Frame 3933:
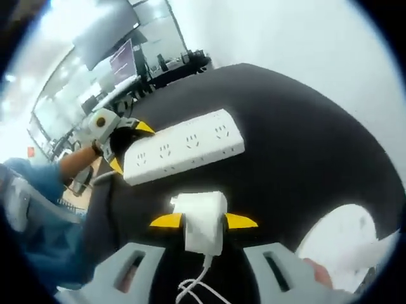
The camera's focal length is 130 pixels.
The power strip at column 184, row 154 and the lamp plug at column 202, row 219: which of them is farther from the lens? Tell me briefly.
Looks like the power strip.
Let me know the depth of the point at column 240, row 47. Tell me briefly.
Its depth is about 545 mm.
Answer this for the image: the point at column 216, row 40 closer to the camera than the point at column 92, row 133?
nope
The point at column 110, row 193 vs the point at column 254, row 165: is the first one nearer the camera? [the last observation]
nope
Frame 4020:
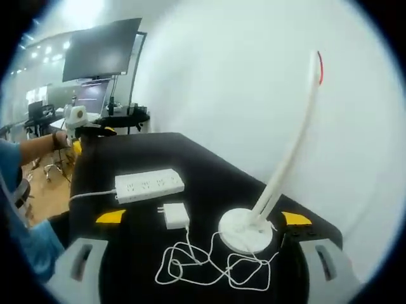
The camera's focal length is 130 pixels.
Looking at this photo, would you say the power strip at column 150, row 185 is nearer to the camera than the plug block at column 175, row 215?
nope
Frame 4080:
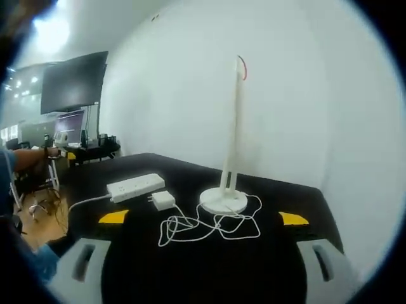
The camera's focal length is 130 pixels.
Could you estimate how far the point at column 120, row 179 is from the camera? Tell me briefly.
It's 489 mm away.
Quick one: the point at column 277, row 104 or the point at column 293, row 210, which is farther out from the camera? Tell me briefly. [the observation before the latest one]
The point at column 277, row 104 is more distant.
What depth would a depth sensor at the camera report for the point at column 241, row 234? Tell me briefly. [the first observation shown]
The camera is 71 mm from the point at column 241, row 234.
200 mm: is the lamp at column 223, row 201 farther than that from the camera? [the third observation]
yep
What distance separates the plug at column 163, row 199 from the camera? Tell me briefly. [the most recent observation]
I'd estimate 338 mm.
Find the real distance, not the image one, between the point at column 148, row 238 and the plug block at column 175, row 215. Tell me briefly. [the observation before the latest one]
They're about 84 mm apart.
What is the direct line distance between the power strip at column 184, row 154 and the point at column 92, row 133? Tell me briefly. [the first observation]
228 mm
